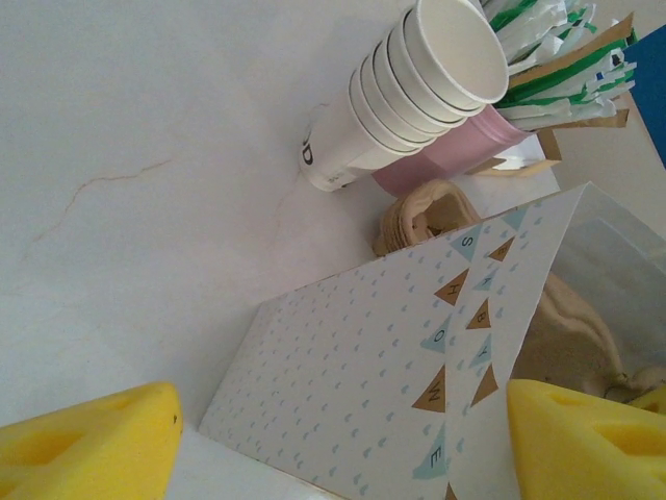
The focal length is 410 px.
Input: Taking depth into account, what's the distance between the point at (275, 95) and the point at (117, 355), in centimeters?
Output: 28.6
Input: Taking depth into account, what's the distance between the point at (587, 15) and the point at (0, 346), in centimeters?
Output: 51.0
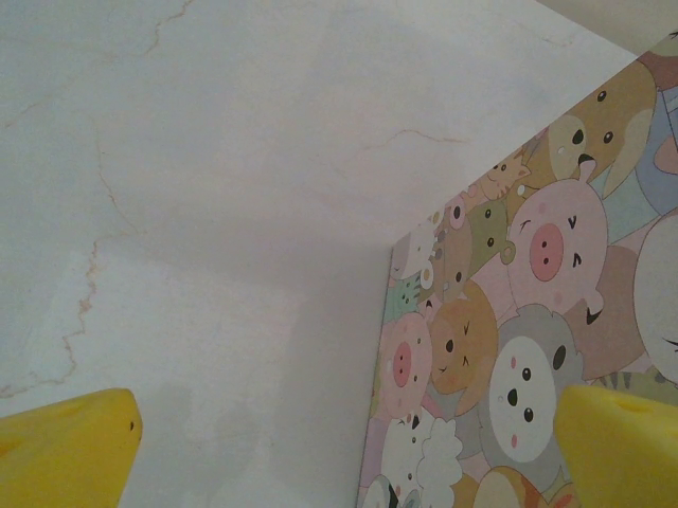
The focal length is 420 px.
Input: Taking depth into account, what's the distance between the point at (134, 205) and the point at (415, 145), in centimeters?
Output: 24.4
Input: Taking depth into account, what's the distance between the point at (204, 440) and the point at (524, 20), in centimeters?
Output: 58.3
